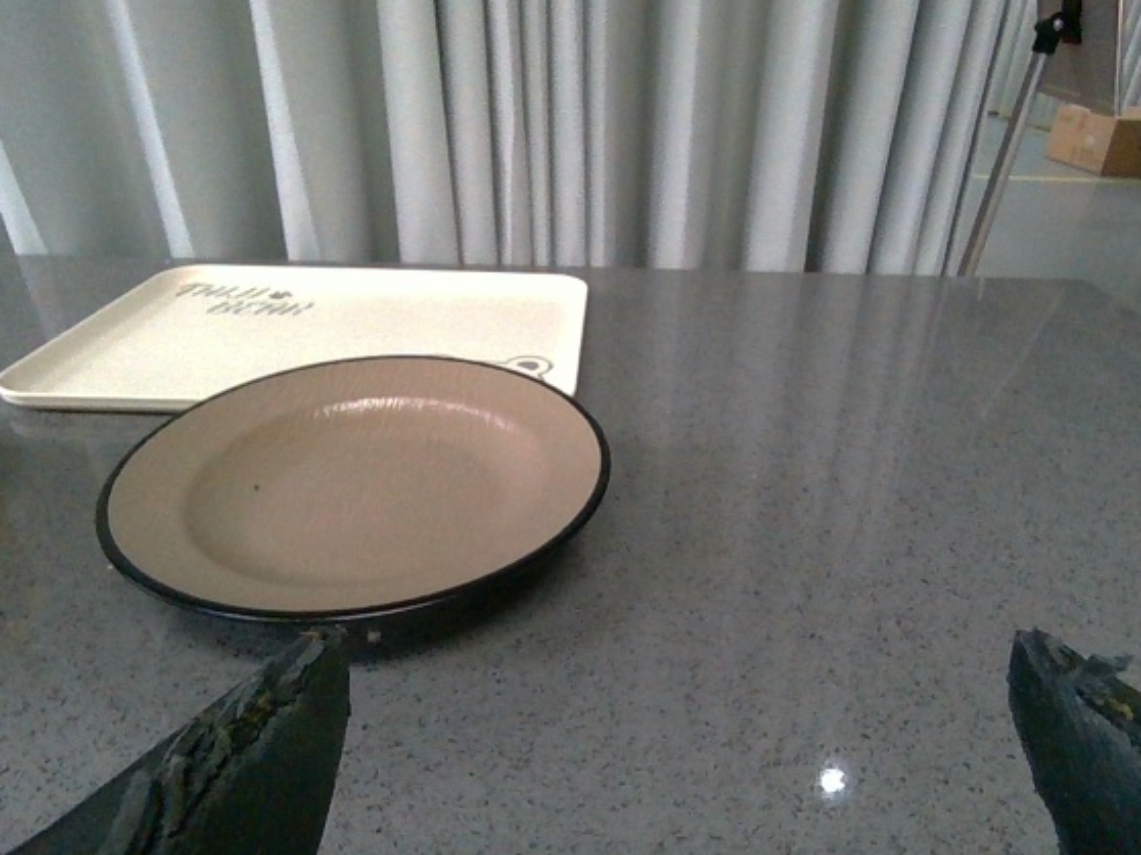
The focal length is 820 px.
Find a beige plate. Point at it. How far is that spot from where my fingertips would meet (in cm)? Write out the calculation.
Where the fingertips would meet: pixel (659, 653), depth ≈ 10.0 cm
Beige plate: pixel (356, 489), depth ≈ 41.4 cm
Forward = object depth - fingertip depth = 41.4 - 10.0 = 31.4 cm
Right of the fingertips ≈ -12.9 cm
Down from the fingertips ≈ -1.3 cm
Straight-line distance = √(forward² + right² + down²) = √(31.4² + (-12.9)² + (-1.3)²) = 34.0 cm
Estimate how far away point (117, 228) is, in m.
0.84
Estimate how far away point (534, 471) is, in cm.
40.2
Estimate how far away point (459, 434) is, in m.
0.45
